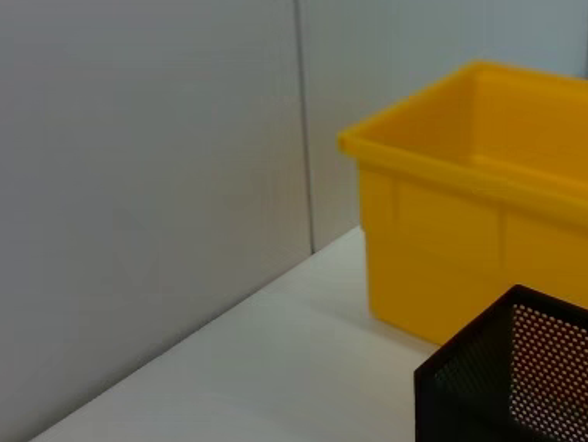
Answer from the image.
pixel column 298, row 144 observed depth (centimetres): 58.0
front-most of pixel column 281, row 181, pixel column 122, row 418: pixel column 122, row 418
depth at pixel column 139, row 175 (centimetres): 49.0
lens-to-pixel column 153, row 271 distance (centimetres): 51.8
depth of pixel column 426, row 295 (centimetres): 50.3
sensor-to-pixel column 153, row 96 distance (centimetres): 48.3
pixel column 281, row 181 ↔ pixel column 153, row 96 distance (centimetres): 12.1
